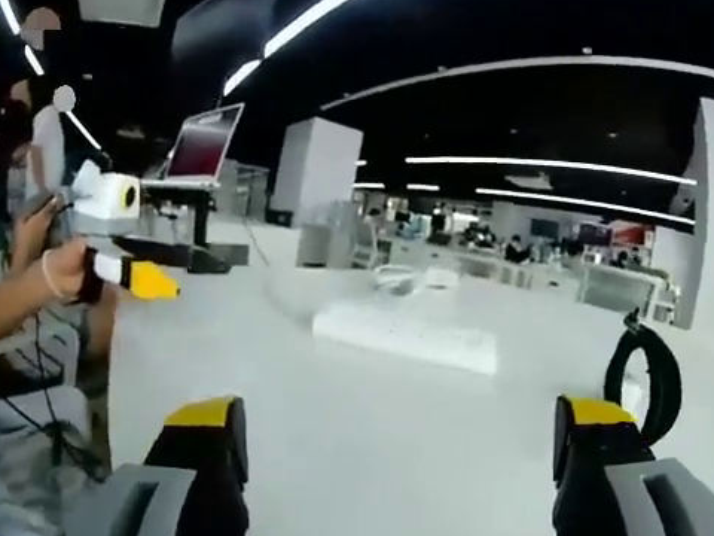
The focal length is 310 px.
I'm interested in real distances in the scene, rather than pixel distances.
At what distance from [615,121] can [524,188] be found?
213.8cm

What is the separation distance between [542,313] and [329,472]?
686mm

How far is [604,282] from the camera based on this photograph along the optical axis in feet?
3.858

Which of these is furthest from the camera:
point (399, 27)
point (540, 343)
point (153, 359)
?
point (399, 27)

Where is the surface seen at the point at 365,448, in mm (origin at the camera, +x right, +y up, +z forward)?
(2, -113, 174)

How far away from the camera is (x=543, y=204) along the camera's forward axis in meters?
4.460

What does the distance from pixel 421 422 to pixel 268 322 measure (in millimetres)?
234

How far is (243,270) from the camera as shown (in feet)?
2.166

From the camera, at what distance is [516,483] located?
0.457 ft

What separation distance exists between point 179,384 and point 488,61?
11.141 feet

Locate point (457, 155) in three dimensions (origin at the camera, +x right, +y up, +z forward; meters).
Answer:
(1.567, 1.810, 4.613)

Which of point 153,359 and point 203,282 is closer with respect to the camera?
point 153,359

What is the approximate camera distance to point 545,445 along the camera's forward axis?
0.174 meters

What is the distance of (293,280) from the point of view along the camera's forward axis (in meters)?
0.643

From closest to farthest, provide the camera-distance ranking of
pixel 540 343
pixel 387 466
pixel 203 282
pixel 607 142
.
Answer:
pixel 387 466 → pixel 540 343 → pixel 203 282 → pixel 607 142

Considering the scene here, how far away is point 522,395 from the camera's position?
0.255 m

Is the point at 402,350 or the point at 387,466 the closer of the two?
the point at 387,466

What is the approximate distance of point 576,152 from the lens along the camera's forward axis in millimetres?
3488

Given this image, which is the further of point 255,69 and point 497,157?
point 497,157

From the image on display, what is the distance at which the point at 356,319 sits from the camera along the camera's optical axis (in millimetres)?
364

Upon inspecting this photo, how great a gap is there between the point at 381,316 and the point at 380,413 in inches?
6.53

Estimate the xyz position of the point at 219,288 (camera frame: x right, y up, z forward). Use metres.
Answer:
(-0.230, -0.033, 0.488)

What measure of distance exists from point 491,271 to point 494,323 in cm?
241.0
